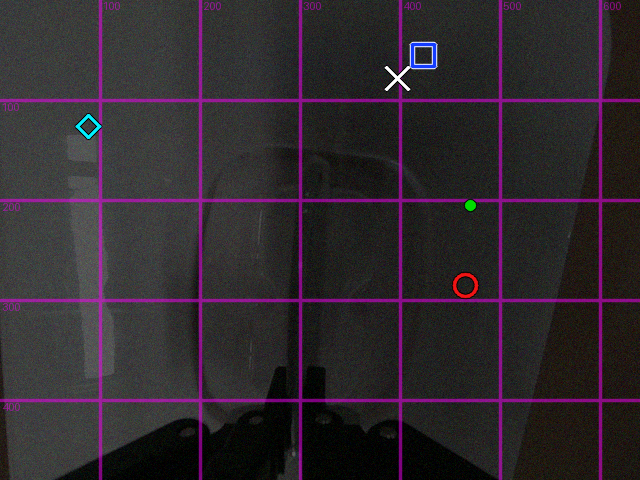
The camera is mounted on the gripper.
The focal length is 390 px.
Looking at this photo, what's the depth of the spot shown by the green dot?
0.203 metres.
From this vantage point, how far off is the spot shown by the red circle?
0.210 metres.
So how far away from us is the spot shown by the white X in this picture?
0.183 metres.
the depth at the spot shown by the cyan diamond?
0.171 metres.
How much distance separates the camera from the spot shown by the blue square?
0.182 metres.
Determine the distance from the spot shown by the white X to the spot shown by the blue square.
0.016 metres.
